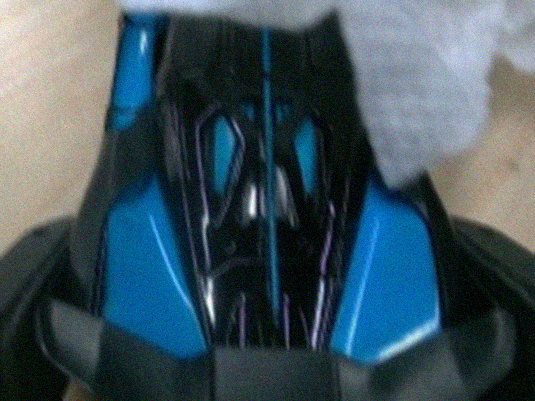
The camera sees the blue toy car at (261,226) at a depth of eight centimetres.
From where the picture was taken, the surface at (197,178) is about eight centimetres away.
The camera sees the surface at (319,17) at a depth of nine centimetres.
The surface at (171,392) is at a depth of six centimetres.
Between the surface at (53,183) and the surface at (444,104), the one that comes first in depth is the surface at (444,104).
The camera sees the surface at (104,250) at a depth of seven centimetres.
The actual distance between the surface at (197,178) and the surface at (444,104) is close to four centimetres.
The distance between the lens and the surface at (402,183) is eight centimetres.
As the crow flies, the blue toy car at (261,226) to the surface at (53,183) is seven centimetres.
